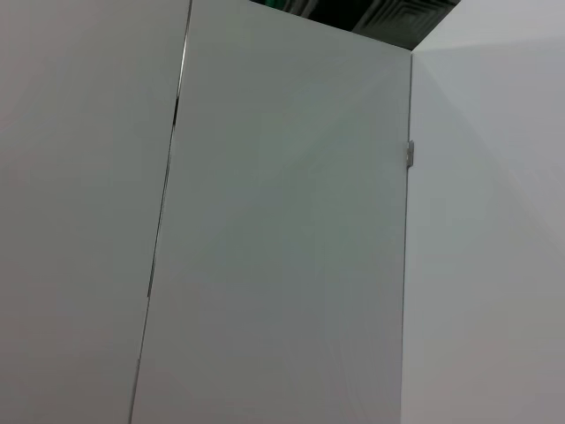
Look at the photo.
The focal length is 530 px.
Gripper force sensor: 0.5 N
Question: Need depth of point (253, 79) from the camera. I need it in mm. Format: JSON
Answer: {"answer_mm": 749}

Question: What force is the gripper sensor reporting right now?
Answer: 0.5 N

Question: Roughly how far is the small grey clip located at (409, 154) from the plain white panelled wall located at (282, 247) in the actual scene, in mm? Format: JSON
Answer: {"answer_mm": 248}

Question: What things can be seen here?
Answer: Pale flat panels, narrow seams between them, a small grey hinge-like piece, and a dark area with a square-patterned grille.

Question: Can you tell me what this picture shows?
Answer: It shows plain pale grey or white panels seen from below, with thin gaps between them and a dark area with a vent-like grille at the top.

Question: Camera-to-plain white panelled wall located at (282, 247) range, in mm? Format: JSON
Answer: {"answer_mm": 730}

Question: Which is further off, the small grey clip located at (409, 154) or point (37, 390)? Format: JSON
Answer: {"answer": "small grey clip located at (409, 154)"}

